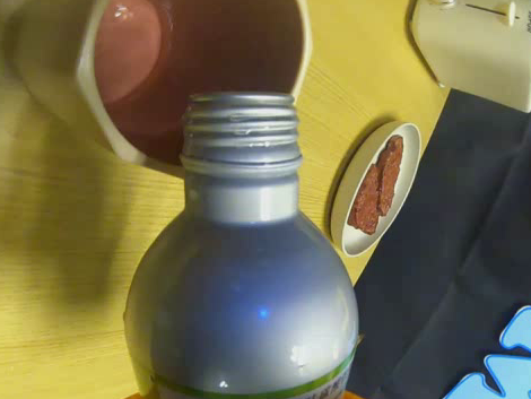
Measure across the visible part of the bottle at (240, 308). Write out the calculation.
Real size ≈ 5.7 cm
Edges: (127, 334), (352, 284)
Apparent size = √((352 - 127)² + (334 - 284)²) = 230 px
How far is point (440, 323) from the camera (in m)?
0.647
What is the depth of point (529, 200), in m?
0.539
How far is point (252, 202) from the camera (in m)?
0.080
